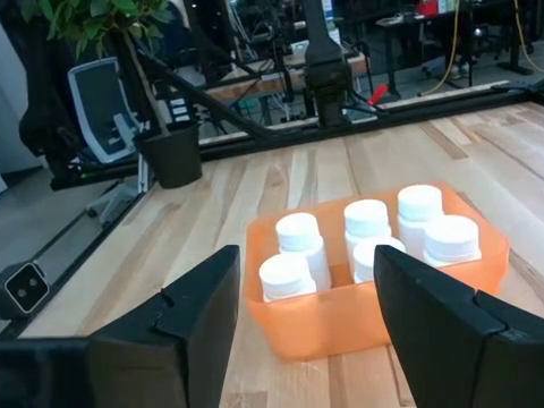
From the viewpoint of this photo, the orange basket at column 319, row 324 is 254 mm away.
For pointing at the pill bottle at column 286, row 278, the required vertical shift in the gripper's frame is down.
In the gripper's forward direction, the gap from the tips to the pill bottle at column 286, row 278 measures 125 mm.
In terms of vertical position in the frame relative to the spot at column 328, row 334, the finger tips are further up.
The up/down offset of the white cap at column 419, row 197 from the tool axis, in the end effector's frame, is 37 mm down.
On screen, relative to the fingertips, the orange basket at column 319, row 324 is lower.
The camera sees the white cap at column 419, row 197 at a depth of 275 mm.
